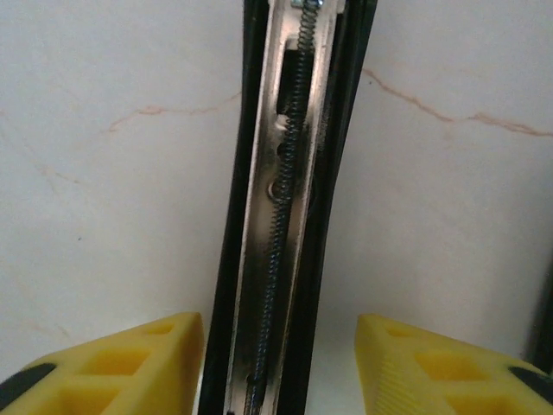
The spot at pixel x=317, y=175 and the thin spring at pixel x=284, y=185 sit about 0.8 centimetres from each other.
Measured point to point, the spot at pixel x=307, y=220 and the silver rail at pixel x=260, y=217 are 1.1 centimetres apart.
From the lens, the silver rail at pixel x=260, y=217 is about 8.0 centimetres away.
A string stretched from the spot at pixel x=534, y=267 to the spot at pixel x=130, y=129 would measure 12.0 centimetres.
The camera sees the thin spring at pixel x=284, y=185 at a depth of 7.8 centimetres.
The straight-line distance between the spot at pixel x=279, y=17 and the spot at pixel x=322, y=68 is 1.5 centimetres.
